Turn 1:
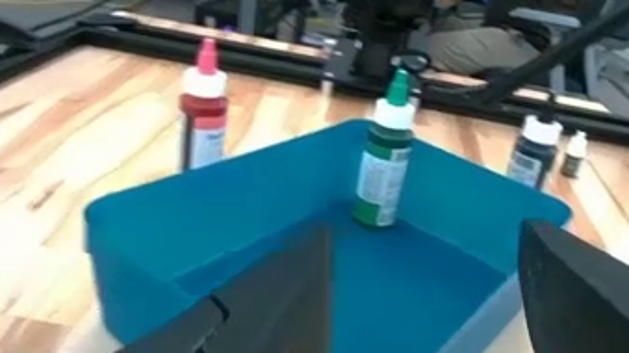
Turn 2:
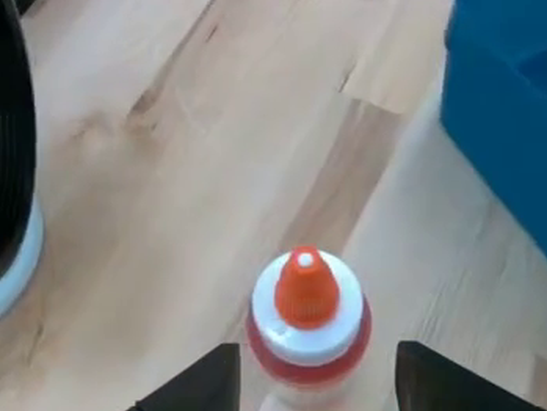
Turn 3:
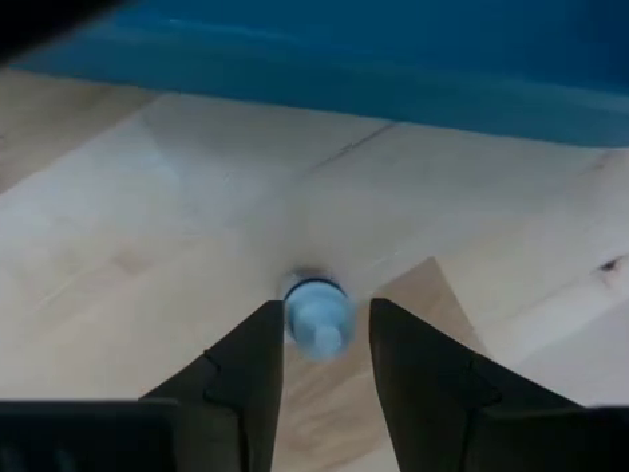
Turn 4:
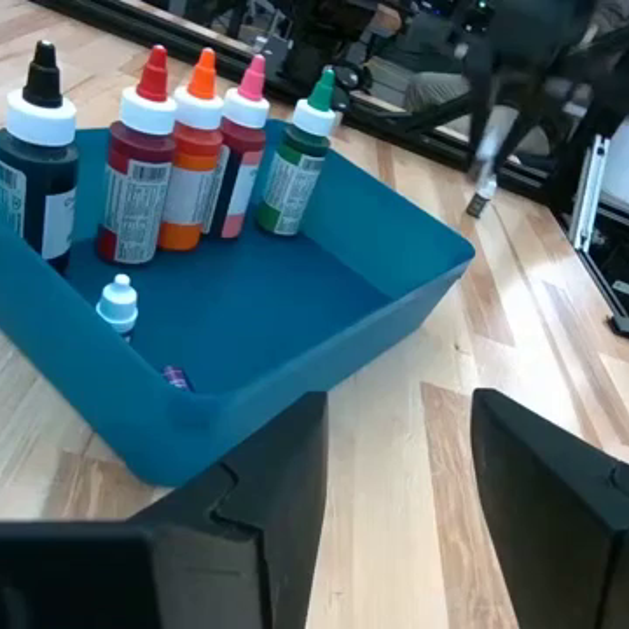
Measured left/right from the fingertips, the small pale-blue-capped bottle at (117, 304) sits 116 millimetres to the left.
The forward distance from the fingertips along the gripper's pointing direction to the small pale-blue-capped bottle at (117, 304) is 142 millimetres.
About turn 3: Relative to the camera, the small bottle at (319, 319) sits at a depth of 103 millimetres.
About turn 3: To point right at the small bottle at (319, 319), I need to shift 3 millimetres to the left and 4 millimetres up.
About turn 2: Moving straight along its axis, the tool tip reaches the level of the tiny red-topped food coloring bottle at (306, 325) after 11 millimetres.
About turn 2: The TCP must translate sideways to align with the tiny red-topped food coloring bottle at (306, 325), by 3 millimetres to the left.
